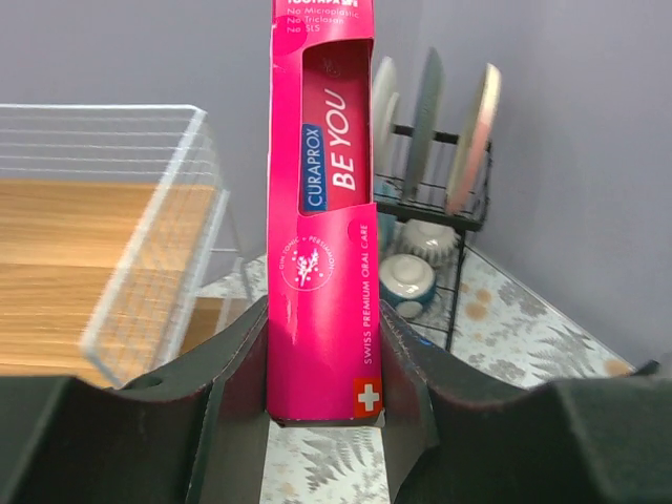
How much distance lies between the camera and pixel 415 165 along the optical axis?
0.53m

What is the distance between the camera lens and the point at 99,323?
183 millimetres

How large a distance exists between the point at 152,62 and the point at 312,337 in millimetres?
524

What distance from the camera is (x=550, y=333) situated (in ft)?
2.35

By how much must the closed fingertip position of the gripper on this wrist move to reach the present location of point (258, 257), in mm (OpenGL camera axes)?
(-141, 14, -702)

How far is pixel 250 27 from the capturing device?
1.842ft

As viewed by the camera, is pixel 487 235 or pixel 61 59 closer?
pixel 61 59

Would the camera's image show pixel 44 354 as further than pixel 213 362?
Yes

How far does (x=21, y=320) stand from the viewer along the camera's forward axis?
259mm

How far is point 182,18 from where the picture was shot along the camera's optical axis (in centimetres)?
50.4

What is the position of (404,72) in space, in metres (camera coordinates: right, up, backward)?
(0.148, 0.352, -0.788)

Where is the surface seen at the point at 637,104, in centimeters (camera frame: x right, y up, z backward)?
(40.5, 19.7, -53.1)

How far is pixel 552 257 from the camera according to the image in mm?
742

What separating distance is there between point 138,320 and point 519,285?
2.356 feet

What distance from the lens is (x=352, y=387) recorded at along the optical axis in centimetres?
11.4

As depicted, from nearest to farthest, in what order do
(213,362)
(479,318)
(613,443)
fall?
(613,443) → (213,362) → (479,318)

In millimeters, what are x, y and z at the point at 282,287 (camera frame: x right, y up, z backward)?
(-13, -9, -121)

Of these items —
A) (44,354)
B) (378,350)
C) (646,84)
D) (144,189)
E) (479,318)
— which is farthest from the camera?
(479,318)

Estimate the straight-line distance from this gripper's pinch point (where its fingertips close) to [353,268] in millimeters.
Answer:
32

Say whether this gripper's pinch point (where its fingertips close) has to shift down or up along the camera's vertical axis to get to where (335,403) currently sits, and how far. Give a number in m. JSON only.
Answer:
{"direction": "down", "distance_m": 0.022}

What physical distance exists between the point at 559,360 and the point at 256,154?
0.61 m

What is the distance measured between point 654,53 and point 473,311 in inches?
17.69

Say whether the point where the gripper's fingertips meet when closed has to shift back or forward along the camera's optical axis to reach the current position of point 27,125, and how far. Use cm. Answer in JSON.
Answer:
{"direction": "forward", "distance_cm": 16.8}

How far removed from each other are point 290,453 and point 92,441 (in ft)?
2.02

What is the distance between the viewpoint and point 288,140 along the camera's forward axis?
0.13 meters

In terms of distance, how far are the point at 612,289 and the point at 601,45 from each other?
14.94 inches

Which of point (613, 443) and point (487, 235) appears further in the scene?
point (487, 235)
